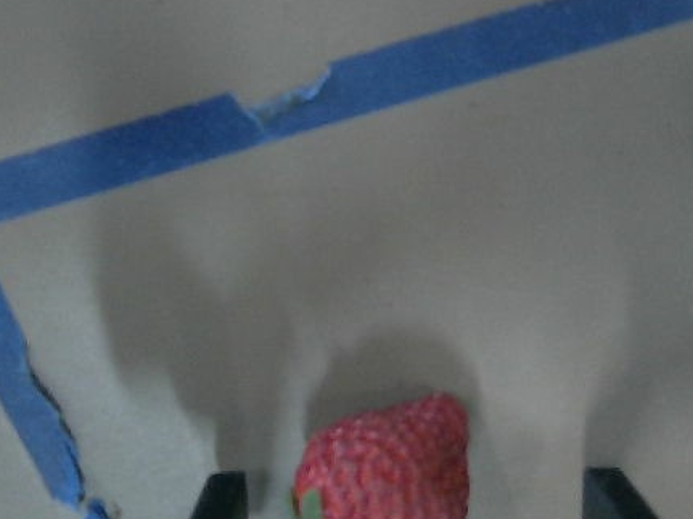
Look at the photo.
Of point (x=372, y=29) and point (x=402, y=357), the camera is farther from point (x=402, y=357).
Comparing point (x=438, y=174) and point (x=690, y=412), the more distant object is point (x=690, y=412).
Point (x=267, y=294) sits 5 in from the camera.
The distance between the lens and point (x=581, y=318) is 6 in.
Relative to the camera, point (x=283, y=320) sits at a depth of 5 in.
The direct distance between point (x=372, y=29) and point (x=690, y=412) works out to 4 in.
